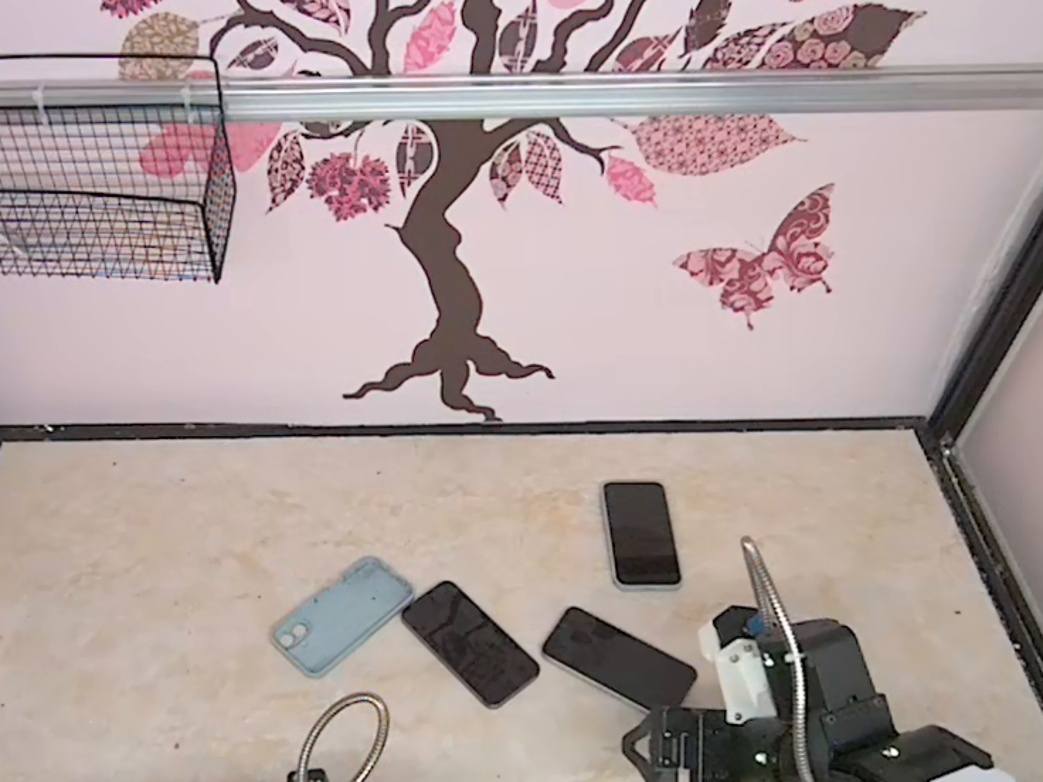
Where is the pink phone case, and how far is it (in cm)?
(641, 547), 114.0 cm
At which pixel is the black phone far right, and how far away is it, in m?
(628, 666), 1.036 m
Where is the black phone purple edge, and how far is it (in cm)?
(491, 676), 100.1 cm
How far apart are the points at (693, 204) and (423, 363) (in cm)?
34.8
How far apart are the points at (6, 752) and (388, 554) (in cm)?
42.7
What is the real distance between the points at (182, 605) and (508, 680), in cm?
35.3
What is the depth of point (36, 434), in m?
1.261
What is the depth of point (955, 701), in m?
1.008
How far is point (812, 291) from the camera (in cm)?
116.2
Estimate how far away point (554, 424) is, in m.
1.275
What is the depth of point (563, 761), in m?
0.965
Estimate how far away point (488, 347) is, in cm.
121.1
